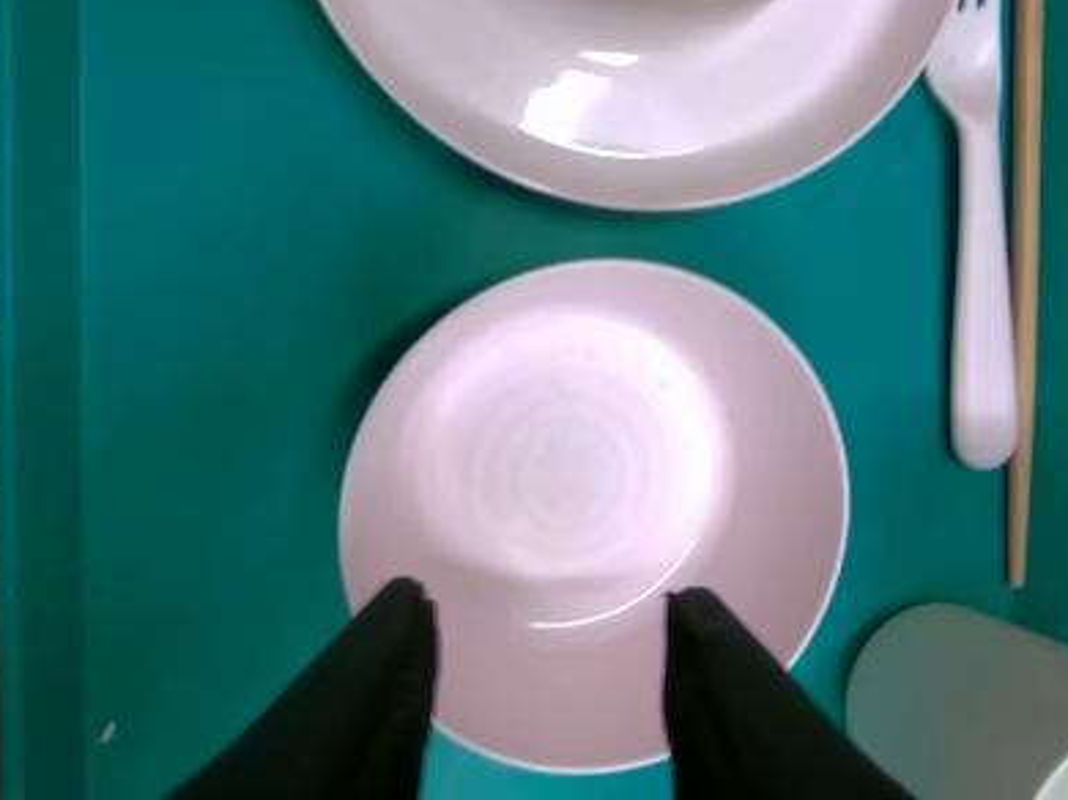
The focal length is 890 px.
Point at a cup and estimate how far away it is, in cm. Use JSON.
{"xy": [998, 716], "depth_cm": 20.9}
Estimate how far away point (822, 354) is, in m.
0.261
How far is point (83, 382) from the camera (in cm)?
22.5
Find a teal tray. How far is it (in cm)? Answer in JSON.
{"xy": [242, 228], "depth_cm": 23.0}
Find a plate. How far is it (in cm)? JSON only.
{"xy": [644, 91], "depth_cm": 24.1}
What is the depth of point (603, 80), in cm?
23.9
